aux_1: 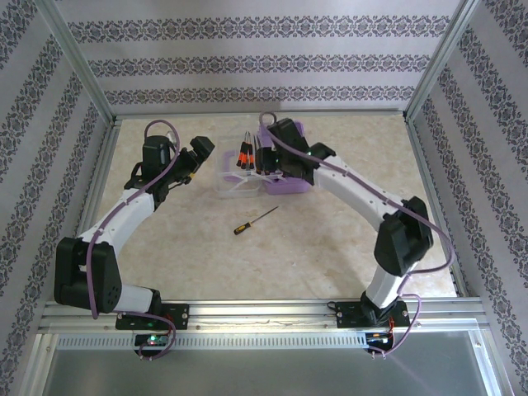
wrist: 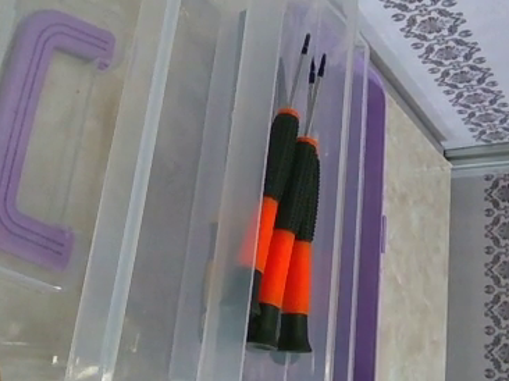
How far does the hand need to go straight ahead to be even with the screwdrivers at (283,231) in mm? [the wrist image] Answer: It's 128 mm.
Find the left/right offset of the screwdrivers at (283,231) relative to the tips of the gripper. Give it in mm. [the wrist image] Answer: Just about 5 mm right.
